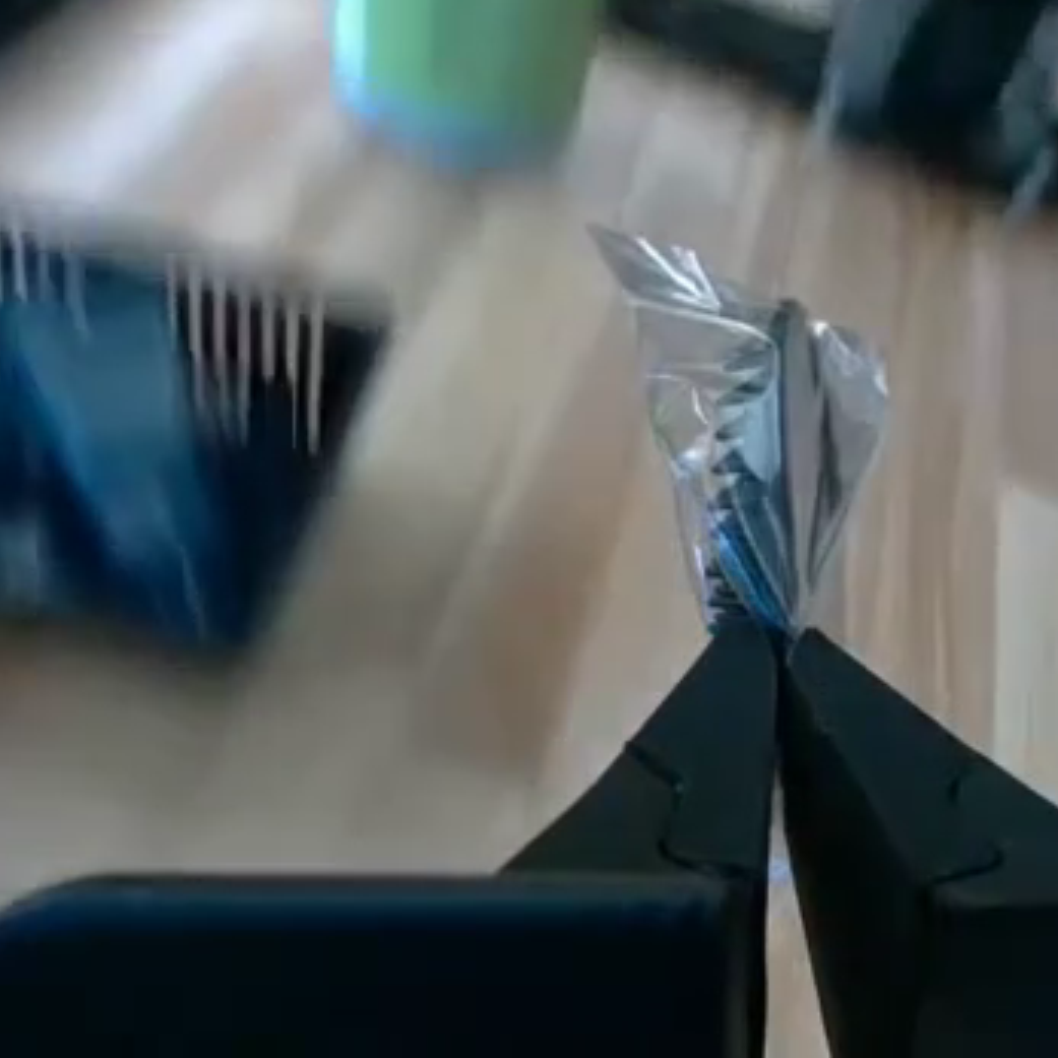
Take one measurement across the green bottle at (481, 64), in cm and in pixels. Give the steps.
True size ≈ 10.0 cm
Opposite edges: (336, 64), (586, 64)
Apparent size = 586 − 336 = 250 px
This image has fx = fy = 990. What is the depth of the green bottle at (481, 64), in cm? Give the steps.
Depth = focal length × true size / apparent size = 990 × 10.0 / 250 = 39.6 cm
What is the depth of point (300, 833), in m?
0.245
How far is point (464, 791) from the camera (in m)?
0.261
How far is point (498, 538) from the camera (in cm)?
30.8
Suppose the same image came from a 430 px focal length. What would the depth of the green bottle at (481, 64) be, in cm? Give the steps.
Depth = focal length × true size / apparent size = 430 × 10.0 / 250 = 17.2 cm
